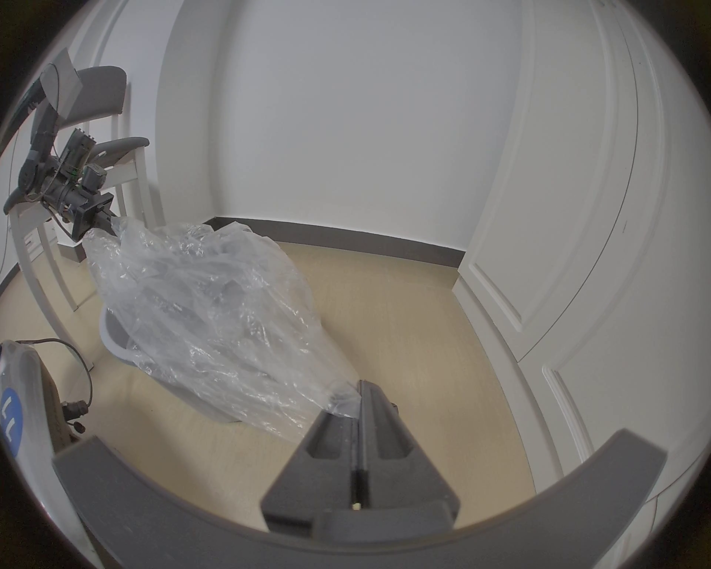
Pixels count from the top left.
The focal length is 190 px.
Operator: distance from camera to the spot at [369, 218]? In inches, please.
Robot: 30.1 inches.
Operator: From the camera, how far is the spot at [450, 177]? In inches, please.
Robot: 25.6 inches.
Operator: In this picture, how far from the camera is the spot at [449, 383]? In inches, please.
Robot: 15.0 inches.
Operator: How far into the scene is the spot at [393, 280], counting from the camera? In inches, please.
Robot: 27.5 inches.
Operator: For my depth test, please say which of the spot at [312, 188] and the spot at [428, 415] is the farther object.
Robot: The spot at [312, 188].
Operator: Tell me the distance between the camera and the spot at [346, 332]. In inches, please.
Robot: 18.6 inches.
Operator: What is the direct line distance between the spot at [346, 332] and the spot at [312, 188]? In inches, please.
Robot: 22.1 inches.
